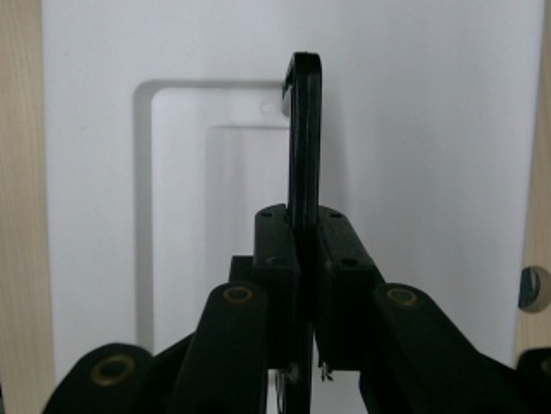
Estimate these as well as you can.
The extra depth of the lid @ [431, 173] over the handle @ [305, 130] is 3.3 in.
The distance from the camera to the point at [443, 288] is 6.9 in.
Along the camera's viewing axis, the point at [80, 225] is 6.9 in out.
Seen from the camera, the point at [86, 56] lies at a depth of 6.6 in.
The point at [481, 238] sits 6.9 in from the camera.
